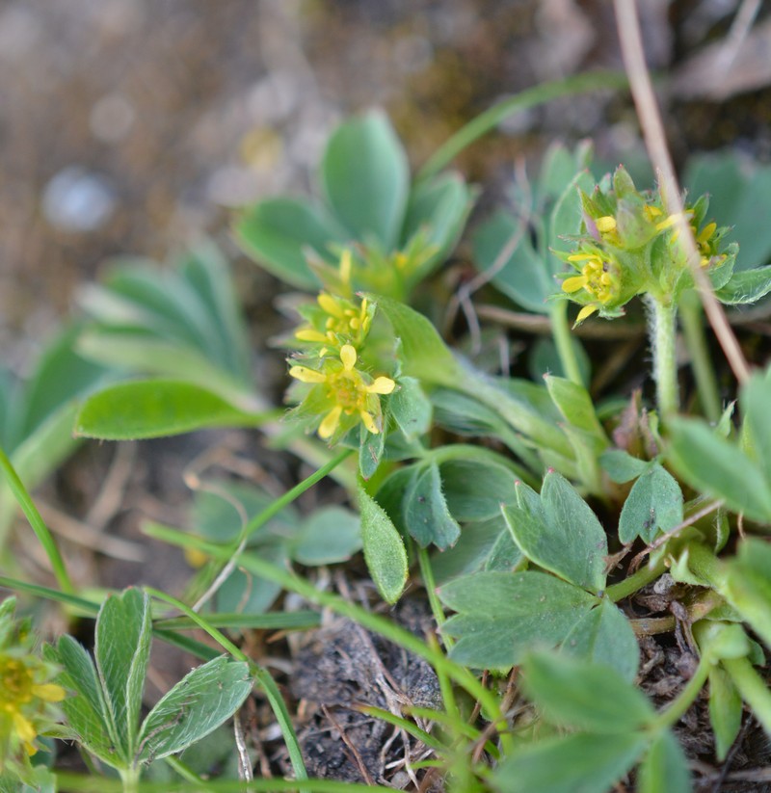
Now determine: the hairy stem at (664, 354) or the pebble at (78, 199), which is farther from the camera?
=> The pebble.
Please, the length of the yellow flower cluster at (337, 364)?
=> Around 1.1 cm.
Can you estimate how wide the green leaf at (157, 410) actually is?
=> Around 0.4 cm.
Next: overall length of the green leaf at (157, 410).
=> Around 1.3 cm.
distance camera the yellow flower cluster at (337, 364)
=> Around 7.5 cm.
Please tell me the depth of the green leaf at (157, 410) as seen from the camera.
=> Around 8.7 cm.
